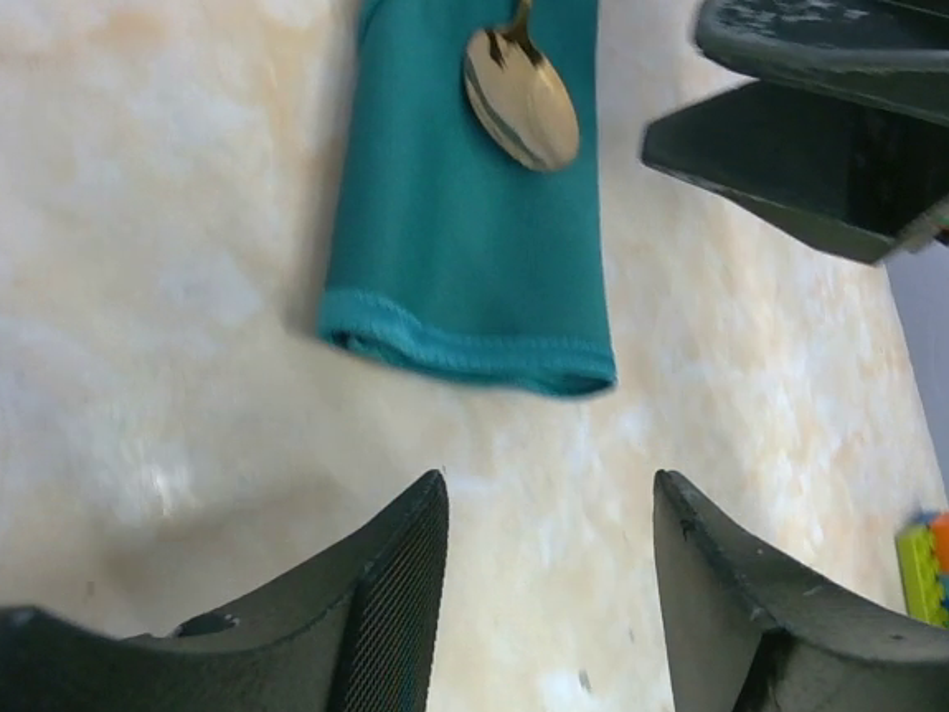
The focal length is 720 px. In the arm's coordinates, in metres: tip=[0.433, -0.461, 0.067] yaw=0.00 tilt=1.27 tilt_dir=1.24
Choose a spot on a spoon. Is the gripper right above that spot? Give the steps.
Spoon: at (517, 94)
Going straight down, the gripper lands at: (427, 504)
Error right in the picture ~ 0.006 m
Error up in the picture ~ 0.109 m
Picture right, in the arm's axes = (cos(yaw), sin(yaw)) = (cos(0.00), sin(0.00)) = (1.000, 0.000)
Picture up, in the arm's axes = (-sin(yaw), cos(yaw)) = (0.000, 1.000)
Move = error right * picture right + error up * picture up = 0.006 * (1.000, 0.000) + 0.109 * (0.000, 1.000) = (0.006, 0.109) m
Target = tip + move = (0.433, -0.461) + (0.006, 0.109) = (0.439, -0.352) m
Distance to move = sqrt(0.006**2 + 0.109**2) = 0.109 m
Lined up (within 0.02 m)? 0.109 >= 0.02, so no
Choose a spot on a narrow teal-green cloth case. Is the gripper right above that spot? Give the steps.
Narrow teal-green cloth case: at (464, 301)
Going straight down, the gripper lands at: (427, 504)
Error right in the picture ~ -0.003 m
Error up in the picture ~ 0.048 m
Picture right, in the arm's axes = (cos(yaw), sin(yaw)) = (cos(0.00), sin(0.00)) = (1.000, 0.000)
Picture up, in the arm's axes = (-sin(yaw), cos(yaw)) = (0.000, 1.000)
Move = error right * picture right + error up * picture up = -0.003 * (1.000, 0.000) + 0.048 * (0.000, 1.000) = (-0.003, 0.048) m
Target = tip + move = (0.433, -0.461) + (-0.003, 0.048) = (0.430, -0.413) m
Distance to move = sqrt((-0.003)**2 + 0.048**2) = 0.048 m
Lined up (within 0.02 m)? 0.048 >= 0.02, so no
